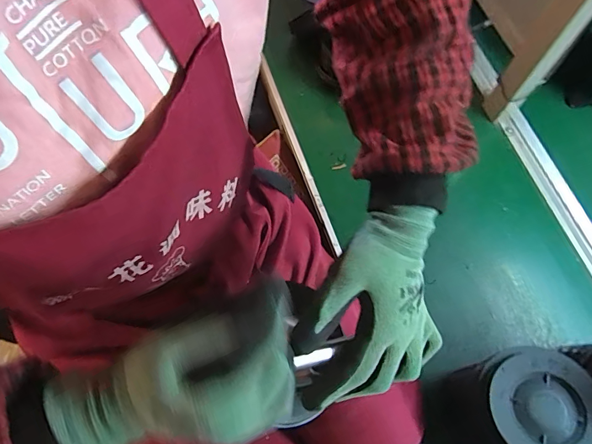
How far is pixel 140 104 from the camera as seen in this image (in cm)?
21.0

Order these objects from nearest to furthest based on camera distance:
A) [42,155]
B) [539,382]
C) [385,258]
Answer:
1. [42,155]
2. [385,258]
3. [539,382]

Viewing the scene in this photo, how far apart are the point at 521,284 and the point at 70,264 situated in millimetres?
576

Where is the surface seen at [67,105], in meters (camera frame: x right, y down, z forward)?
(-0.110, -0.055, 0.191)

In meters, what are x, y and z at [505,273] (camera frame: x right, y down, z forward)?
(0.298, 0.075, 0.594)

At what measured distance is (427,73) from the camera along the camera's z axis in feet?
1.02

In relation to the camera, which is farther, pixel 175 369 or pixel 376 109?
pixel 376 109

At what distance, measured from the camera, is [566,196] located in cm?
63.3

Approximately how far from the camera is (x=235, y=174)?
13.68 inches

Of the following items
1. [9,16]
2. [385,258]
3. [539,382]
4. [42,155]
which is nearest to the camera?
[9,16]

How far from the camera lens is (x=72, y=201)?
0.686 feet

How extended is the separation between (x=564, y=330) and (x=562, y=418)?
19.6 cm

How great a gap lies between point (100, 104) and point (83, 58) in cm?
2.1

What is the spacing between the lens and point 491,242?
61.6cm

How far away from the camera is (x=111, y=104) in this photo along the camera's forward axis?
200mm

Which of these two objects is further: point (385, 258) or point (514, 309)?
point (514, 309)

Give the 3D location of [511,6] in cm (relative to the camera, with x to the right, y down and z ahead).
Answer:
(30.4, -30.3, 62.5)

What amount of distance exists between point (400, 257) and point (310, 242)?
0.24 metres

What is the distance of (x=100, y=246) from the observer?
24.7cm

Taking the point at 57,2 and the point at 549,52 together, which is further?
the point at 549,52

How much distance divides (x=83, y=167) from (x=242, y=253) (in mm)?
271

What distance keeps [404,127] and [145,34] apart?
19.7 centimetres

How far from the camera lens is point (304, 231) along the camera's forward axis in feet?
1.79
